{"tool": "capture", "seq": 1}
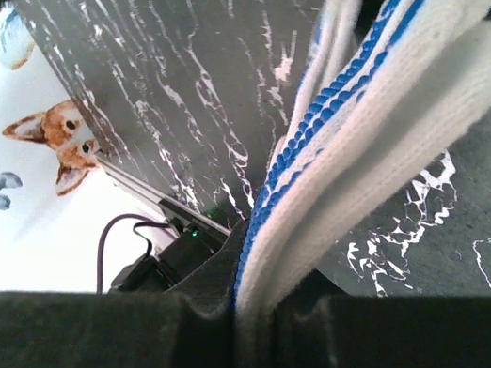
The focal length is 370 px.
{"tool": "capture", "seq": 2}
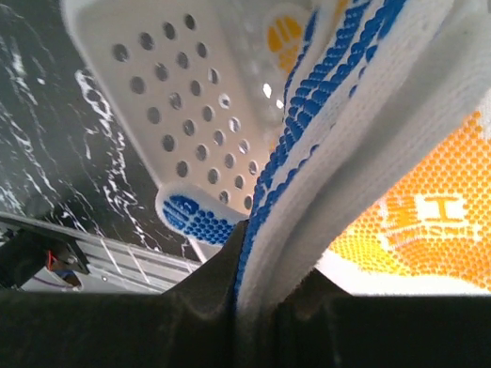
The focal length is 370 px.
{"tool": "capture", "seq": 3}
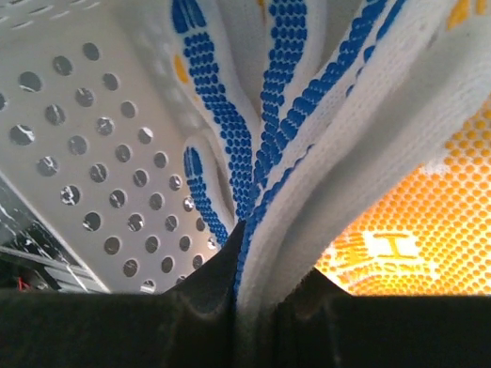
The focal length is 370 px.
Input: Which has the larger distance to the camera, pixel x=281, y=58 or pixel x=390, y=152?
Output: Pixel x=281, y=58.
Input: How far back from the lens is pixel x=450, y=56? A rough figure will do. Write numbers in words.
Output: Seven centimetres.
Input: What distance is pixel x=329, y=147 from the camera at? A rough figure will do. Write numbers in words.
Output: Seven centimetres.
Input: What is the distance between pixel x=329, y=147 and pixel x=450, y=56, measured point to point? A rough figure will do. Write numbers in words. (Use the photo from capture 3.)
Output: Three centimetres.
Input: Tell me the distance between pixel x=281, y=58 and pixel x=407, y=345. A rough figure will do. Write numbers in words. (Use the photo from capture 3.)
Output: Eleven centimetres.
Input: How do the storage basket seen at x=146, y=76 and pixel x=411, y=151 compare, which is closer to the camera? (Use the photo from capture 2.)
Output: Pixel x=411, y=151.
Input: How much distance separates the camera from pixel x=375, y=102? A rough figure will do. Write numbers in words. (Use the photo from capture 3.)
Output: Seven centimetres.
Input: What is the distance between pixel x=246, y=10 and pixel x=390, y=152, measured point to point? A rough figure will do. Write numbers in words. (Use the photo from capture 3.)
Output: Nine centimetres.
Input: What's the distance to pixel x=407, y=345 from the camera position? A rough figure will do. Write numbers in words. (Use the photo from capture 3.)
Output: Three centimetres.
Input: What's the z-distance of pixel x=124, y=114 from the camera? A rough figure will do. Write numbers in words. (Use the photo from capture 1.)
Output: Forty-four centimetres.
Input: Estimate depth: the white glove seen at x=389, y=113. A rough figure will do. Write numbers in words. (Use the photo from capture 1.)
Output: Seven centimetres.
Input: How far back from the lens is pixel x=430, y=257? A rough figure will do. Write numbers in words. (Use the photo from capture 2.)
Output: Twenty-one centimetres.
